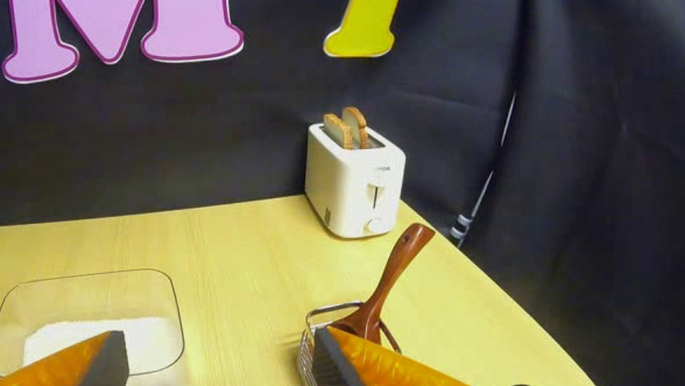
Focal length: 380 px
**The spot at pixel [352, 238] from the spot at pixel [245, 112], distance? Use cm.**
31.0

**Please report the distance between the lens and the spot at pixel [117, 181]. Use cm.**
56.1

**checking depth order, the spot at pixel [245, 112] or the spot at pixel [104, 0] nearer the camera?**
spot at pixel [104, 0]

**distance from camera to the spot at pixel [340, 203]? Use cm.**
62.7

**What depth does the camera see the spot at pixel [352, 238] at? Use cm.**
66.9

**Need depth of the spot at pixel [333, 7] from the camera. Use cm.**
55.0

